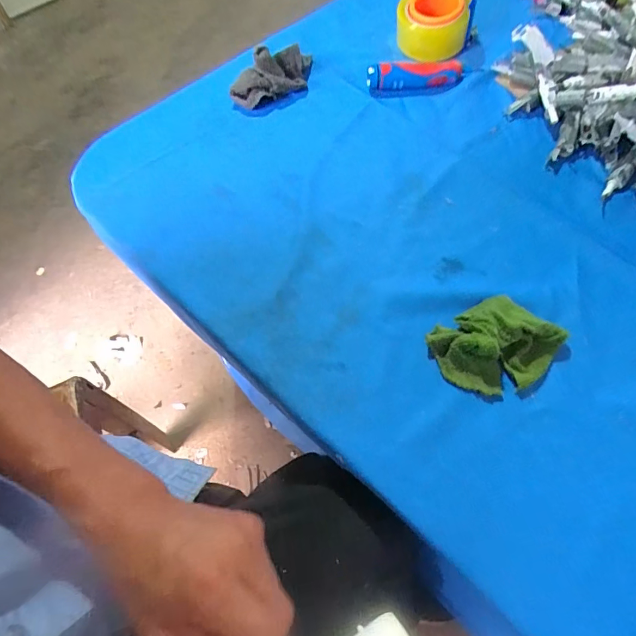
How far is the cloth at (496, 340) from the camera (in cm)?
39.1
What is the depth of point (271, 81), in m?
0.56
